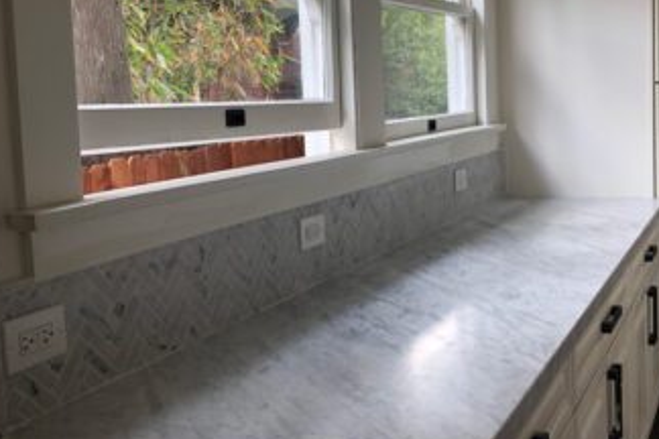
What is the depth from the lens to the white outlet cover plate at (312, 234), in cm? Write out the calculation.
Opposite edges: (312, 215), (312, 249)
Actual span across the view ≈ 8.3 cm
Span in the image = 249 − 215 = 34 px
Focal length ≈ 900 px
Distance from the camera = focal length × actual span / span in the image = 900 × 8.3 / 34 = 219.7 cm
